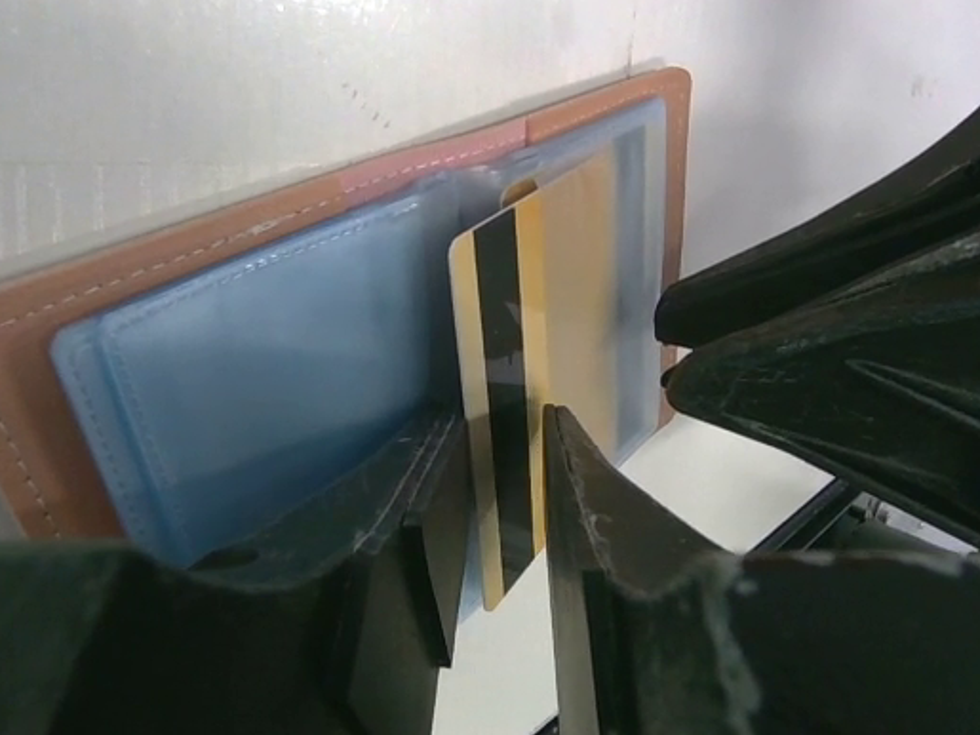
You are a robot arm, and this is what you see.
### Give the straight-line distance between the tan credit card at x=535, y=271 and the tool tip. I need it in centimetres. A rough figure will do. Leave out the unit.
3

